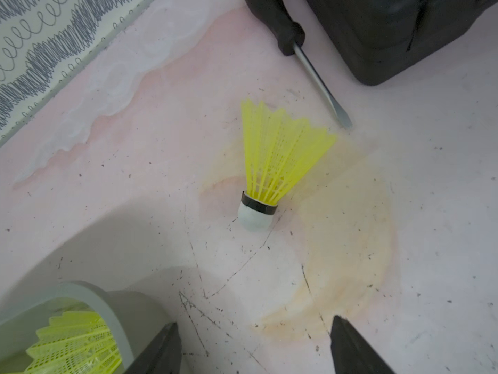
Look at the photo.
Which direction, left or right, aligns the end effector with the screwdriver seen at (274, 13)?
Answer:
right
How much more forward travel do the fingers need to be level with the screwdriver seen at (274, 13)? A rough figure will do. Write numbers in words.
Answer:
one hundred fifty-eight millimetres
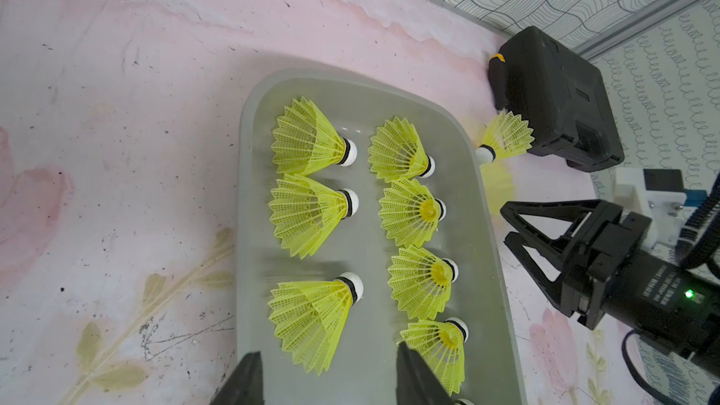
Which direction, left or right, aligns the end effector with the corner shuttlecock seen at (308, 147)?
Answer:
left
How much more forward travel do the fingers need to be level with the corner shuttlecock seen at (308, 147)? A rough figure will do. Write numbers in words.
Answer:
one hundred eighty-one millimetres
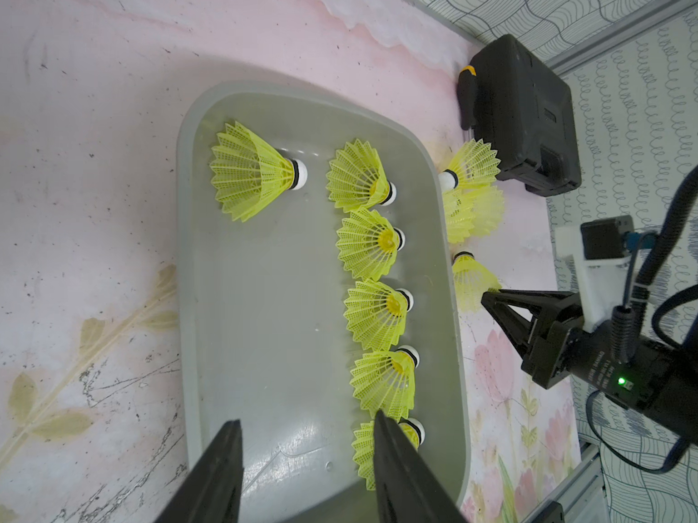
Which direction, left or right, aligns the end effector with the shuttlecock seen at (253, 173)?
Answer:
left
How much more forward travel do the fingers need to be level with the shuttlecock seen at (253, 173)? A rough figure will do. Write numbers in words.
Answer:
one hundred sixty-seven millimetres
